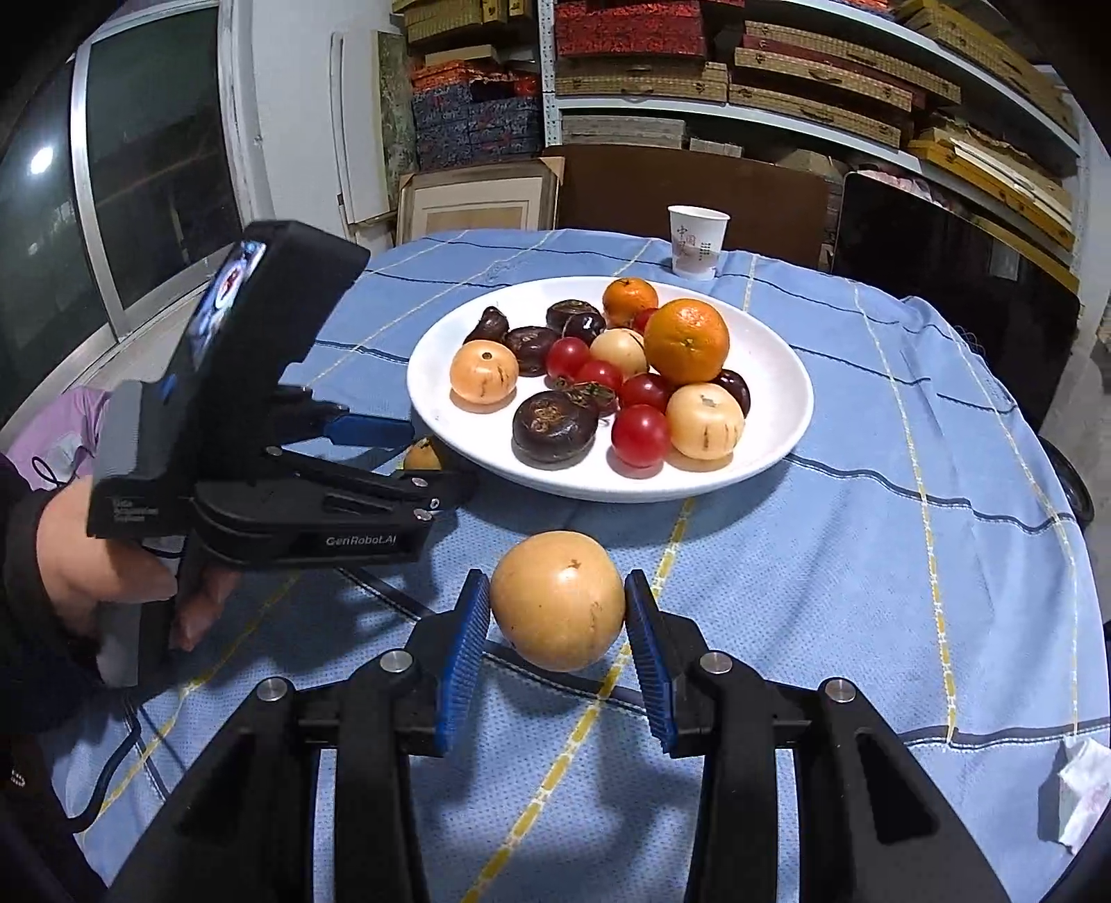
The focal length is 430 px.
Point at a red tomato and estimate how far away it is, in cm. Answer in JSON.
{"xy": [642, 437], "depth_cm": 20.1}
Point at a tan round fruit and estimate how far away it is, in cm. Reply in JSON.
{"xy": [557, 597], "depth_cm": 10.8}
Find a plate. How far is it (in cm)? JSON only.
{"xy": [773, 371], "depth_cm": 25.8}
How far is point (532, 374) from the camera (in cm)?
27.8
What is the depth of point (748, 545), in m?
0.190
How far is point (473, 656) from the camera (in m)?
0.093
